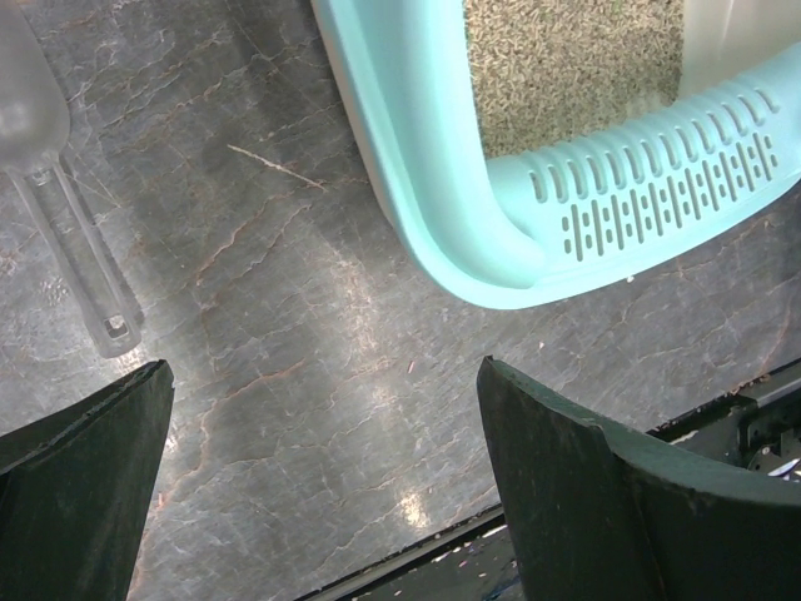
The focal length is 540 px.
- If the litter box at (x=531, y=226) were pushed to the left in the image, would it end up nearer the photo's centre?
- yes
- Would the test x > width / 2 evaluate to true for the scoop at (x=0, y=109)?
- no
